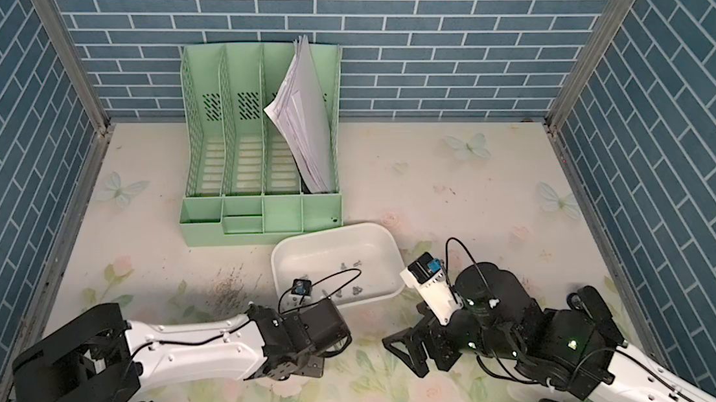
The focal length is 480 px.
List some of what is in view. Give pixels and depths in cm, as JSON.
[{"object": "green plastic file organizer", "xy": [242, 182], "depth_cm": 110.4}]
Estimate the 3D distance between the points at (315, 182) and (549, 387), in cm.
59.4
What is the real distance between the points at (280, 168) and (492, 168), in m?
0.511
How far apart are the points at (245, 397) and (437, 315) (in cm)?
38.0
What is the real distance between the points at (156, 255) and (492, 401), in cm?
68.6
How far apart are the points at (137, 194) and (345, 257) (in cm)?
49.1
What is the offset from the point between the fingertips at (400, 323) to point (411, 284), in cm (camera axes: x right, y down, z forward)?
0.2, -7.8, -6.9
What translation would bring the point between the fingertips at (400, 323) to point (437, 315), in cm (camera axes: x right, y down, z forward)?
3.2, -4.2, -9.2
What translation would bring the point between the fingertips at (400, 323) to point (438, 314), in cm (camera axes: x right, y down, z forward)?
3.4, -4.2, -9.2
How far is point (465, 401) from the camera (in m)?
0.812
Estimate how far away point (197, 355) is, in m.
0.507
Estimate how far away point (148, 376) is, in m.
0.452
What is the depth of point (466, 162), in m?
1.157
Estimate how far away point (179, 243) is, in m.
1.009
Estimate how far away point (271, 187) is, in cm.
109.8
